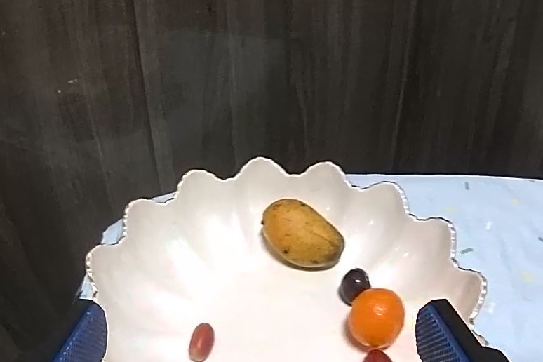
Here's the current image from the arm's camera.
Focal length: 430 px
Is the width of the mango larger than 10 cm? no
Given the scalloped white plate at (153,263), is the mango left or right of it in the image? right
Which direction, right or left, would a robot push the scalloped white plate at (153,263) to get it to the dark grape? right
